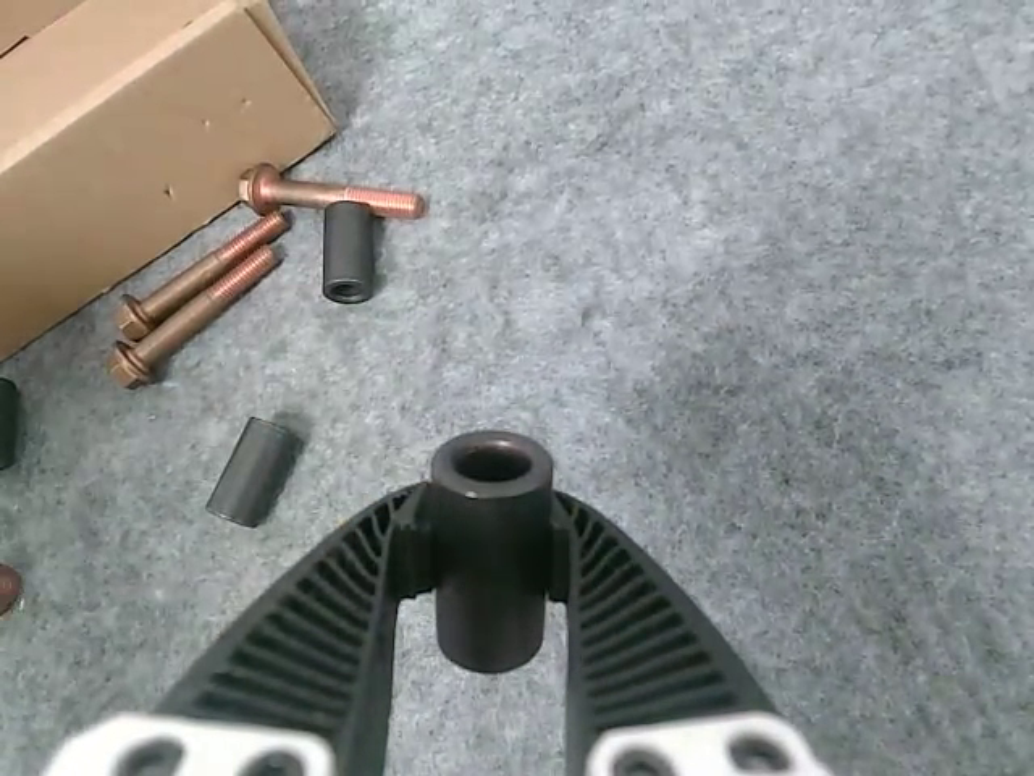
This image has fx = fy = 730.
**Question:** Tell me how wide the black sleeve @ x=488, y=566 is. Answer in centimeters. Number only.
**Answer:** 2.7

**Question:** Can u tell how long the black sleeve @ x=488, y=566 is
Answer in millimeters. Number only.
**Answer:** 42

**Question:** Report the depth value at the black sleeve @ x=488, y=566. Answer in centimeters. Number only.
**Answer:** 11.8

